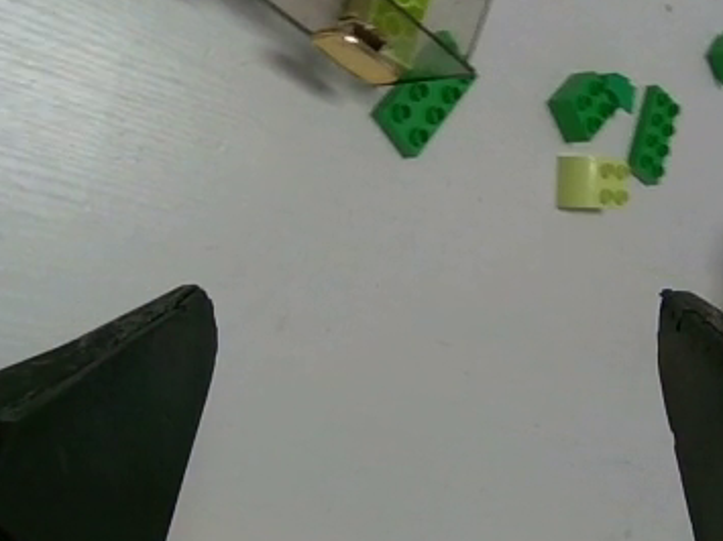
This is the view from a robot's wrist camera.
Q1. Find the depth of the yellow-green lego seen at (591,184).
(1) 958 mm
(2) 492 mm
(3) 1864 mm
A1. 2

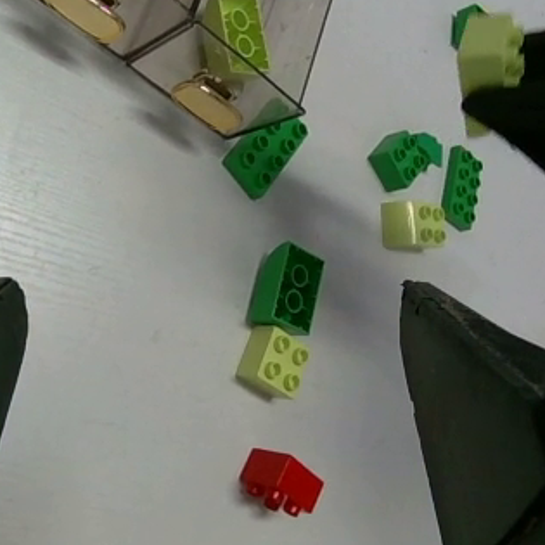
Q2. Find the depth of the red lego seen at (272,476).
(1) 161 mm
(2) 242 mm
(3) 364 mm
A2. 3

